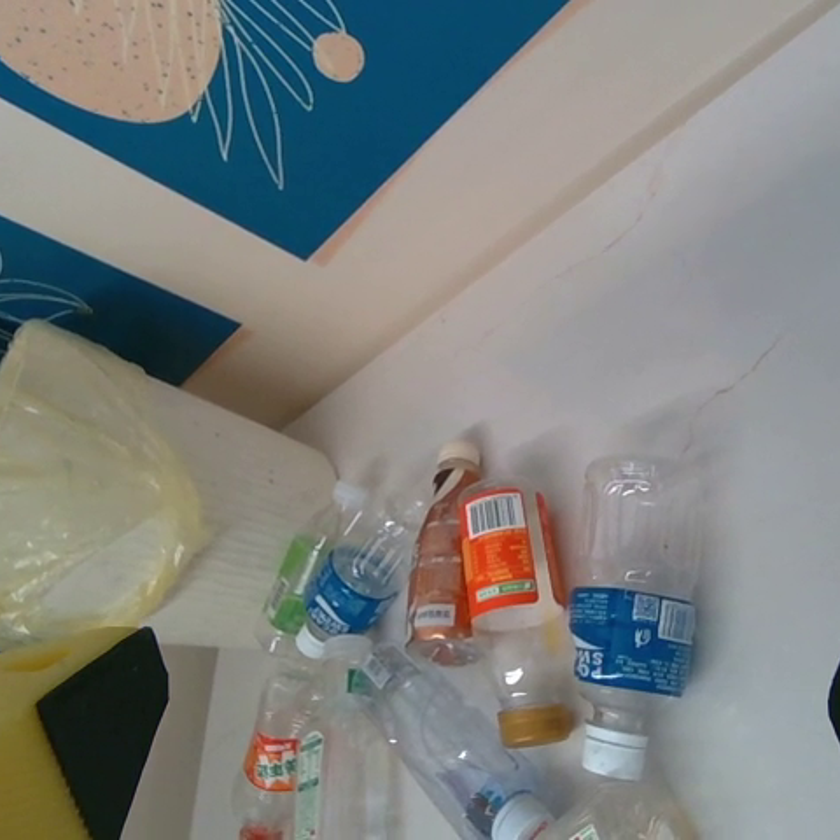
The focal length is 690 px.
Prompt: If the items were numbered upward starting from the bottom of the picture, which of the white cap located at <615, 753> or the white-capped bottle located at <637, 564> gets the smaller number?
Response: The white cap.

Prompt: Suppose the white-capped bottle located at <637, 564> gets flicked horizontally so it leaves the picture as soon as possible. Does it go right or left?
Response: Right.

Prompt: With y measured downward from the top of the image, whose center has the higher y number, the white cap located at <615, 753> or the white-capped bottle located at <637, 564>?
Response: The white cap.

